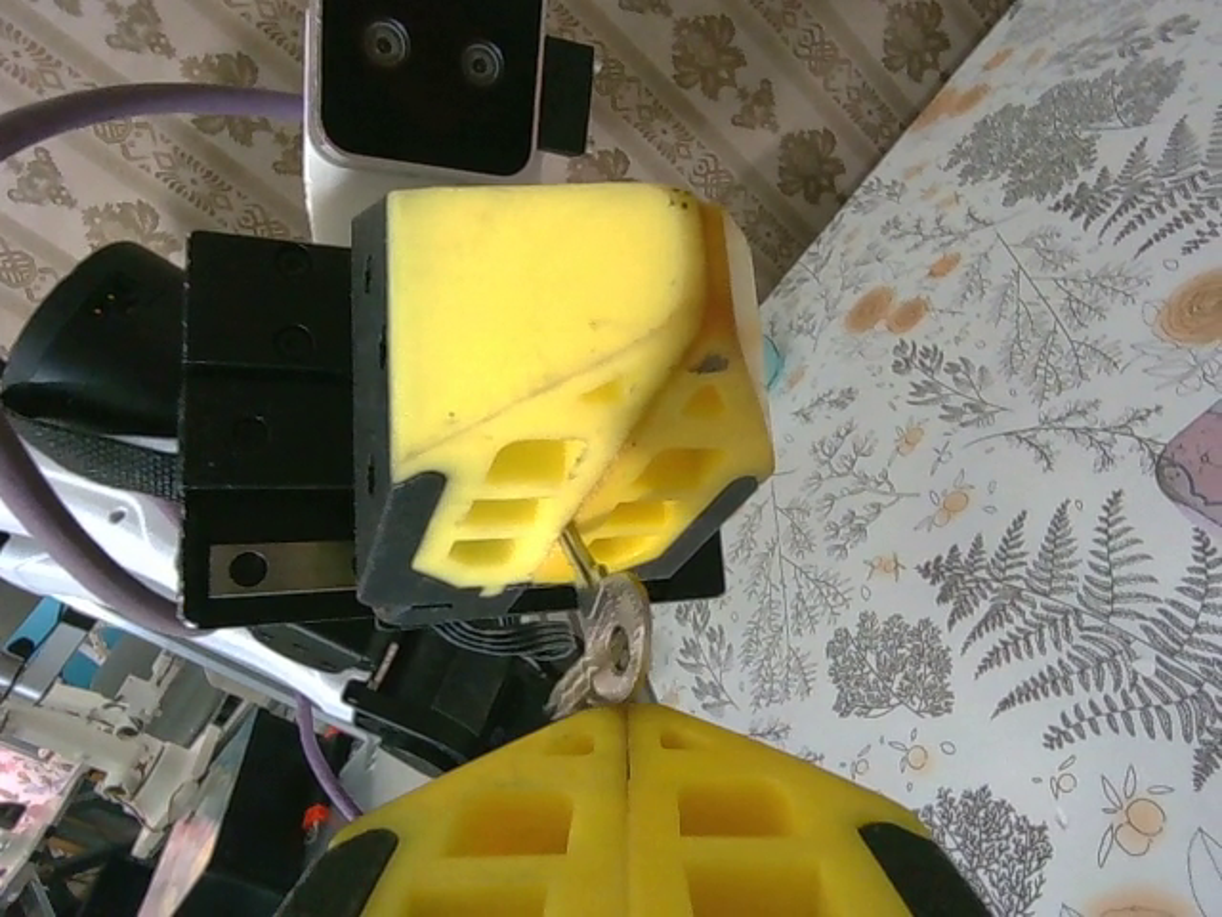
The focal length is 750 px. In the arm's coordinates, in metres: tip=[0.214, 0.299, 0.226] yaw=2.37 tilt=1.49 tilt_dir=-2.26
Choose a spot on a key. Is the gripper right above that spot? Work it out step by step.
Key: at (613, 640)
Where the gripper would land: below the image
Error right in the image ≈ 0.006 m
Error up in the image ≈ 0.008 m
Image right, in the arm's axes = (cos(yaw), sin(yaw)) = (cos(2.37), sin(2.37)) = (-0.717, 0.697)
Image up, in the arm's axes = (-sin(yaw), cos(yaw)) = (-0.697, -0.717)
Move = error right * image right + error up * image up = 0.006 * (-0.717, 0.697) + 0.008 * (-0.697, -0.717) = (-0.010, -0.002) m
New position = tip + move = (0.214, 0.299) + (-0.010, -0.002) = (0.204, 0.297) m
Distance to move = sqrt((-0.010)^2 + (-0.002)^2) = 0.010 m
Lined up (within 0.02 m)? 0.010 < 0.02, so yes
